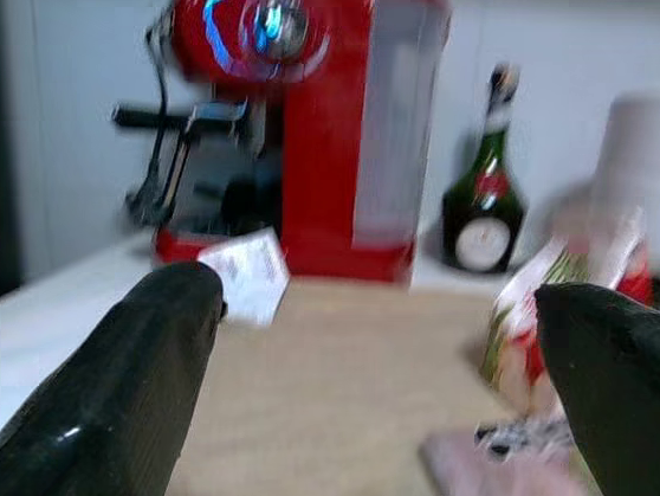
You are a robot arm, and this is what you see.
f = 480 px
Between the spot at (375, 408) and the spot at (304, 49), the one more in the foreground is the spot at (375, 408).
Between the spot at (486, 50) and the red coffee machine located at (308, 124), the one more in the foreground is the red coffee machine located at (308, 124).
Between the spot at (95, 354) and the spot at (470, 354), the one more in the foreground is the spot at (95, 354).
